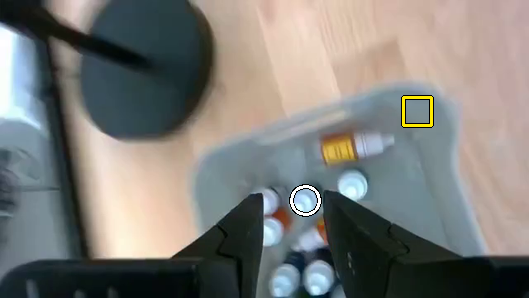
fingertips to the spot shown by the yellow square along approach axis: 7.3 cm
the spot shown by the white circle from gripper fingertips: 7.8 cm
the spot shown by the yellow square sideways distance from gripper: right: 8.7 cm
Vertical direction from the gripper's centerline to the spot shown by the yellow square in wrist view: up
